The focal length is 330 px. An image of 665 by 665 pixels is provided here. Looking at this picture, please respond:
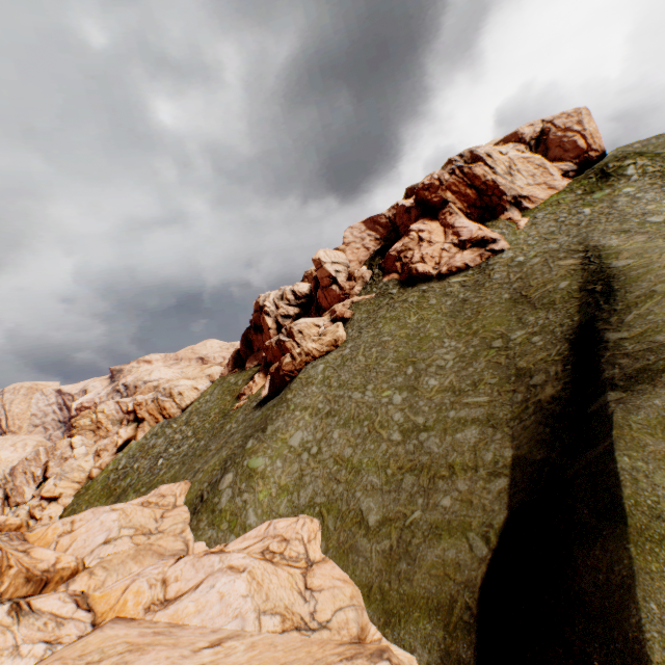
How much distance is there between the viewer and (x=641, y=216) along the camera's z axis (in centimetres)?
2905

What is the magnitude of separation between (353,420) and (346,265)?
31851 millimetres

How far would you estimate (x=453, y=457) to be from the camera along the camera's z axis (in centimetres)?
1869

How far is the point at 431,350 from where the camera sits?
95.6 ft

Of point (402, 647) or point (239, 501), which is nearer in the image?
point (402, 647)

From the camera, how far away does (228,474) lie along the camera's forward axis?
88.4 feet

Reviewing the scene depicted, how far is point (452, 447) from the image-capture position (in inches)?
763

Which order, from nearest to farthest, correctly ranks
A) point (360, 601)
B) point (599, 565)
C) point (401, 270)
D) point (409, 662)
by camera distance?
1. point (599, 565)
2. point (409, 662)
3. point (360, 601)
4. point (401, 270)

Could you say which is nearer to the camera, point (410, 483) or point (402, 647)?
point (402, 647)

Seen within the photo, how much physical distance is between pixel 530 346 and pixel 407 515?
13.5m

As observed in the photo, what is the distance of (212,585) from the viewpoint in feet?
46.8

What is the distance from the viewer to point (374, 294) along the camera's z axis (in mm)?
43938

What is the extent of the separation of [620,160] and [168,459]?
2636 inches

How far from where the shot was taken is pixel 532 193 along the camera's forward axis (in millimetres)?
42875

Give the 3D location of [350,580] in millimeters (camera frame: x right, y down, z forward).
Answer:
(880, 11995, 16094)

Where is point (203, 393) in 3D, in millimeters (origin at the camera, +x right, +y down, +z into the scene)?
(-23830, 11197, 61250)

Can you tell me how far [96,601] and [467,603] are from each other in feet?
51.9

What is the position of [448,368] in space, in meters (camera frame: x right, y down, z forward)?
(9.14, 2.83, 26.23)

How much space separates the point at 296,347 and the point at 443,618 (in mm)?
35585

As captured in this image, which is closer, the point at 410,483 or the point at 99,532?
the point at 410,483

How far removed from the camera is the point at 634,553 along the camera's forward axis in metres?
7.95

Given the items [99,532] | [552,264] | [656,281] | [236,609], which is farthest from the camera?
[552,264]

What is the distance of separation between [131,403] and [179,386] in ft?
34.9
